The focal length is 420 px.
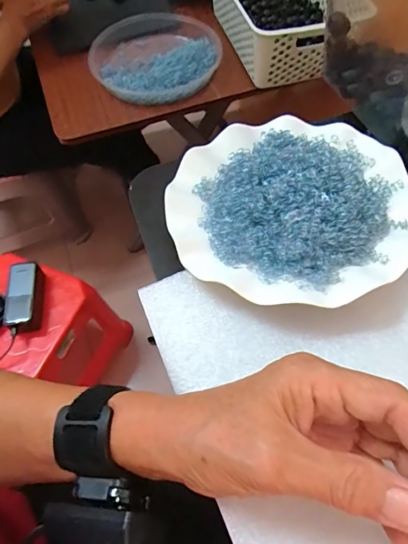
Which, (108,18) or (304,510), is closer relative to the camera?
(304,510)

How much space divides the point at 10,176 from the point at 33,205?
0.172m

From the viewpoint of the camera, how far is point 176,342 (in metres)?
0.284

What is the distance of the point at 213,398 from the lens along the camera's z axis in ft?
0.709

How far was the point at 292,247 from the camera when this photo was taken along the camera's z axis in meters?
0.282

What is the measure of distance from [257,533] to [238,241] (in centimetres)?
17.6

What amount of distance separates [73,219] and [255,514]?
103.5cm

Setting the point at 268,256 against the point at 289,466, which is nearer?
the point at 289,466

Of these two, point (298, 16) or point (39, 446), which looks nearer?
point (39, 446)

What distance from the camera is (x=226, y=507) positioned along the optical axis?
0.238 metres

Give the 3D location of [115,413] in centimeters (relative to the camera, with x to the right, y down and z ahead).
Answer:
(-4.7, 7.6, 23.1)

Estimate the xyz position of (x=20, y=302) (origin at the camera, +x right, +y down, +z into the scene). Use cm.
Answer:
(-34.1, 5.7, 79.0)

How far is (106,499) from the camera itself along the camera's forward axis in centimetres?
23.6

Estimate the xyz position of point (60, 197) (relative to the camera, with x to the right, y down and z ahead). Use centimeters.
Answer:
(-37.0, -19.4, 108.7)

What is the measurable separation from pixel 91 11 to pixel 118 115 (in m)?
0.322

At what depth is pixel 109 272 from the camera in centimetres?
119.3

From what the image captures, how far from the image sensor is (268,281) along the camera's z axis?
28.5cm

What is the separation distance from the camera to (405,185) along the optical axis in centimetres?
31.9

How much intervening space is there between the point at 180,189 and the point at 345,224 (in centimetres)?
12.9

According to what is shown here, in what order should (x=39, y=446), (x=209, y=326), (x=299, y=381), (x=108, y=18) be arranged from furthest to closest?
(x=108, y=18), (x=209, y=326), (x=39, y=446), (x=299, y=381)

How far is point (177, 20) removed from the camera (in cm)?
82.9

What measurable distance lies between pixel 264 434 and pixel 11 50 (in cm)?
83.6

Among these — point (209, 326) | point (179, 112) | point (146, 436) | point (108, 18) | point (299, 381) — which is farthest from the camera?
point (108, 18)
